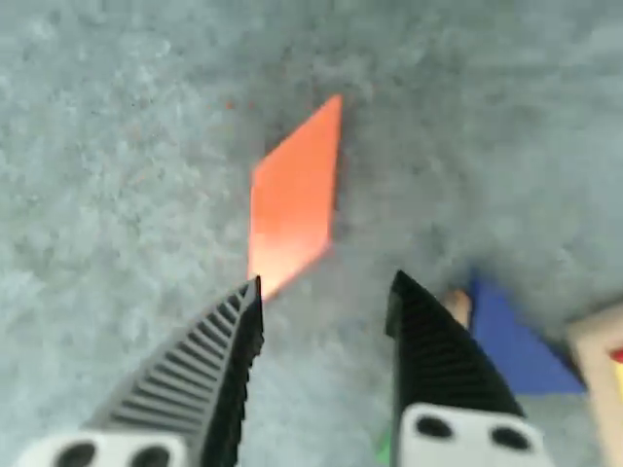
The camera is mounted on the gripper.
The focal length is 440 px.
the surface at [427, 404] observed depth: 81 millimetres.
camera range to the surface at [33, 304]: 163 millimetres.
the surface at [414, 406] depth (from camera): 80 millimetres.
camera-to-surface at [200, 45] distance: 136 millimetres.
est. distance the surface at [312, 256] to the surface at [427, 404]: 79 millimetres.
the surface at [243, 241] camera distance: 154 millimetres.
